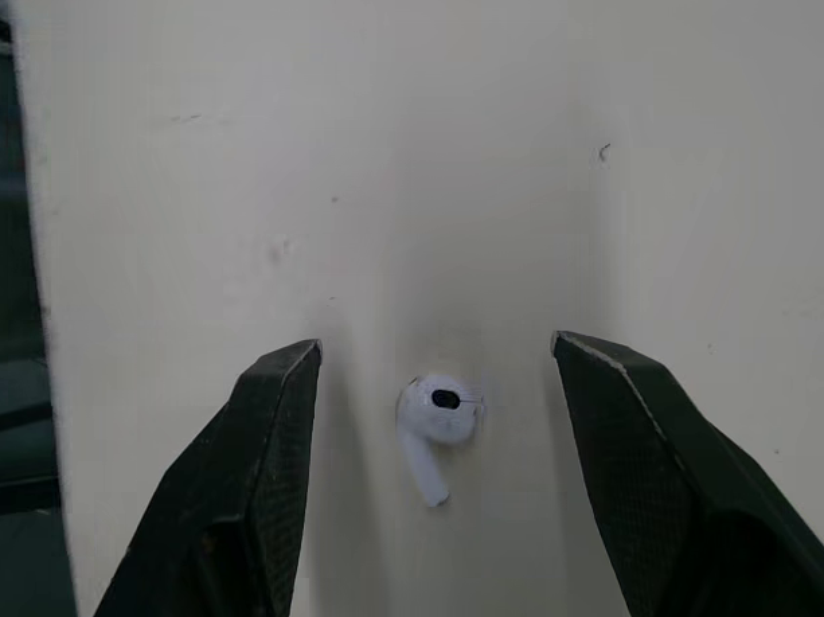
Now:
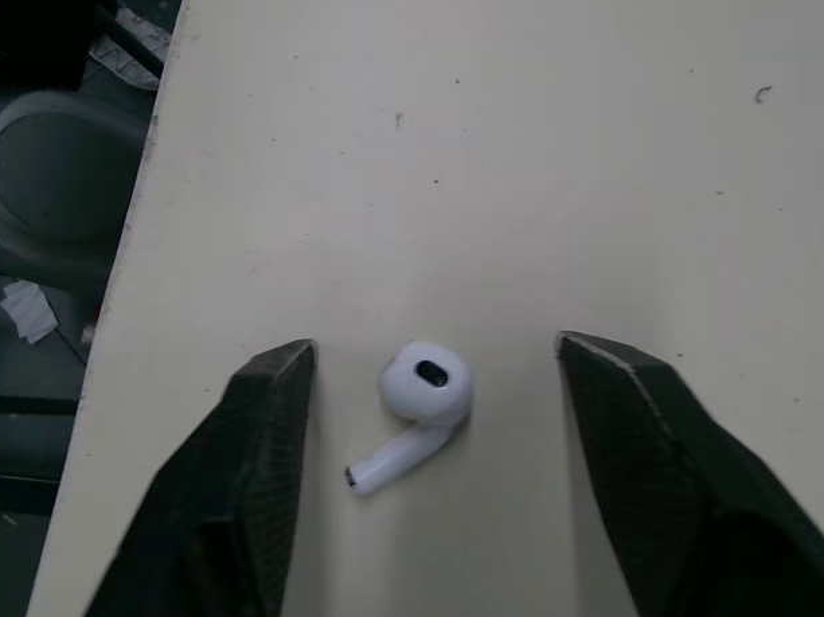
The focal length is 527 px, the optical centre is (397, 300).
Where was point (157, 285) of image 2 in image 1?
[105, 459]
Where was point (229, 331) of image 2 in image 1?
hidden
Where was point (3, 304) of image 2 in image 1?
out of view
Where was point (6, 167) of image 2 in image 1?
out of view
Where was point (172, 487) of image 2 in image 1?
on the gripper
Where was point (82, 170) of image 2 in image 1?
out of view
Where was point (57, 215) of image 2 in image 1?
out of view
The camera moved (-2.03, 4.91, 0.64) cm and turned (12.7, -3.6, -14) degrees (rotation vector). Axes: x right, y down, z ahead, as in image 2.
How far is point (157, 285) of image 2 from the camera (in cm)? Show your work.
In image 1: (105, 459)
Lens distortion: small
With the camera's turn undone = (105, 459) rotated by (-12.7, 3.6, 14) degrees = (80, 510)
Disparity in y = 510 - 285 = 225 px
Pixels from centre = 510 - 300 = 210 px
Depth = (focal length * move down - pixels from centre * move ahead) / disparity = (527 * 4.91 - 210 * 0.64) / 225 = (2587.57 - 134.4) / 225 = 2453.17 / 225 = 10.9 cm
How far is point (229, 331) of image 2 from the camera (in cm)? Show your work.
In image 1: hidden, so can't triangulate
Depth ~ 10.7 cm
